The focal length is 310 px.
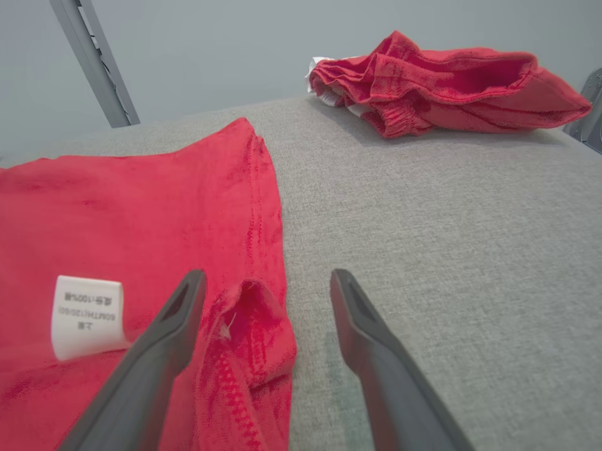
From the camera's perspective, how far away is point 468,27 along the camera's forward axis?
0.624m

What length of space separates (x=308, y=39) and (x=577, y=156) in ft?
1.634

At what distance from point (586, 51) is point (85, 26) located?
960mm

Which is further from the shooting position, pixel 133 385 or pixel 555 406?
pixel 555 406

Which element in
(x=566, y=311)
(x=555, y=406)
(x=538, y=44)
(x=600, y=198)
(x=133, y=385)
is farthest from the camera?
(x=538, y=44)

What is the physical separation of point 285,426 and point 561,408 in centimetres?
9.3

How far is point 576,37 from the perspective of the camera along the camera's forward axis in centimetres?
66.2

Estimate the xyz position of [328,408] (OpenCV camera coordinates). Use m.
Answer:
(0.010, 0.063, 0.104)

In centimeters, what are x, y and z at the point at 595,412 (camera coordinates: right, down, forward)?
(9.8, 6.2, 10.5)

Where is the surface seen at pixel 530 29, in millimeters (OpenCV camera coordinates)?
(426, -367, 641)

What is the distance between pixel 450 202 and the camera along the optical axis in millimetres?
185

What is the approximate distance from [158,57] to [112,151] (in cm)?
40.8

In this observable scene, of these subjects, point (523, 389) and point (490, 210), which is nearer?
point (523, 389)

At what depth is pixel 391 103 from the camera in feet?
0.712

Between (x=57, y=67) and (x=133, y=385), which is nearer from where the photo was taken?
(x=133, y=385)

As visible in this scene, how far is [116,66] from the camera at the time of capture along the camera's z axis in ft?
1.847

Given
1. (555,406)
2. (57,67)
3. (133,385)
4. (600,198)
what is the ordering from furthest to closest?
(57,67) → (600,198) → (555,406) → (133,385)

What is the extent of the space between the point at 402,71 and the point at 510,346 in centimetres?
16.2

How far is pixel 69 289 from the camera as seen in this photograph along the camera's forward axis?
0.091 metres

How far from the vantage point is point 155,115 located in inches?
24.89

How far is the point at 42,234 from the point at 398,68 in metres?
0.235

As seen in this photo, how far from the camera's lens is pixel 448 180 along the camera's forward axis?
0.202 metres

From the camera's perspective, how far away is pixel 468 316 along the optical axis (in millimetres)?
131
